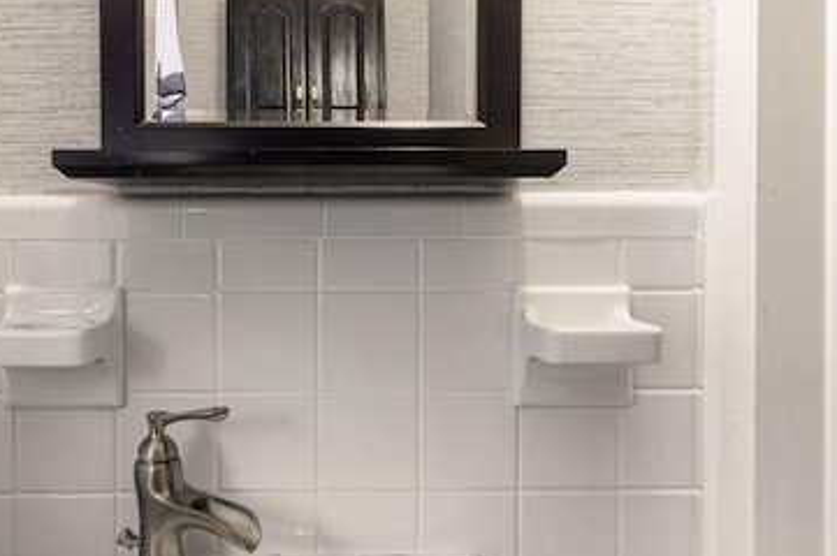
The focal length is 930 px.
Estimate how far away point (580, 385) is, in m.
0.97
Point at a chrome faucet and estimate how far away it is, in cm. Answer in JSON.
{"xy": [177, 508], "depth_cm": 89.4}
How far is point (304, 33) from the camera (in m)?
0.91
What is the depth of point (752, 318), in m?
0.89
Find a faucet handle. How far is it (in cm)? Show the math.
Position in the image: (163, 441)
Edges: (137, 455), (223, 406)
Span in the image = √((223 − 137)² + (455 − 406)²) = 99 px
Actual span ≈ 9.6 cm
Depth = focal length × actual span / span in the image = 930 × 9.6 / 99 = 90.2 cm
